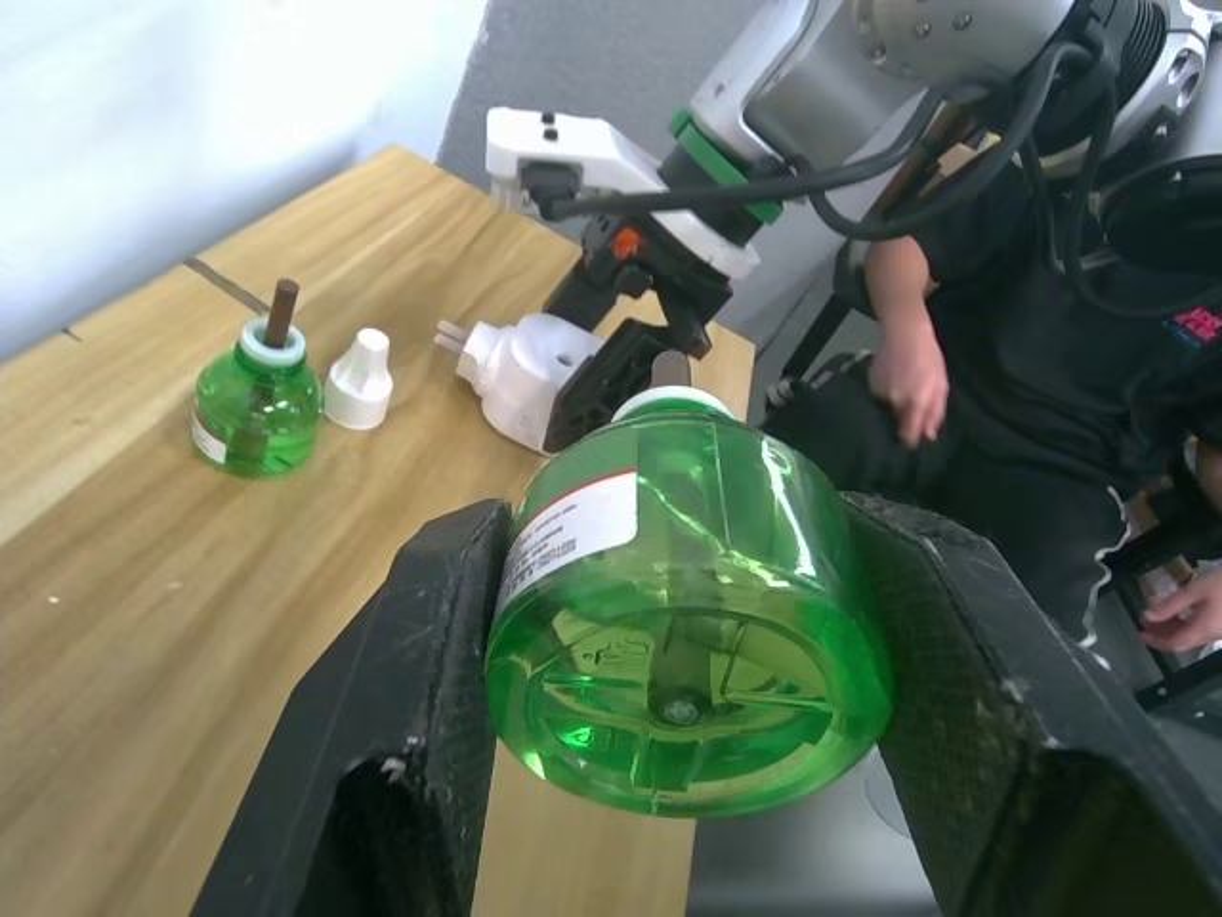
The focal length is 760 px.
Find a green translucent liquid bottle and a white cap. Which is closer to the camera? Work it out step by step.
Green translucent liquid bottle: at (690, 660), depth ≈ 7.5 cm
White cap: at (358, 381), depth ≈ 29.4 cm
Compare the depths: 7.5 < 29.4
Closer to the camera: green translucent liquid bottle
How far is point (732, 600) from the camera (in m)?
0.069
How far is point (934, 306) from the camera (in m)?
1.017
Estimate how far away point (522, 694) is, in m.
0.081
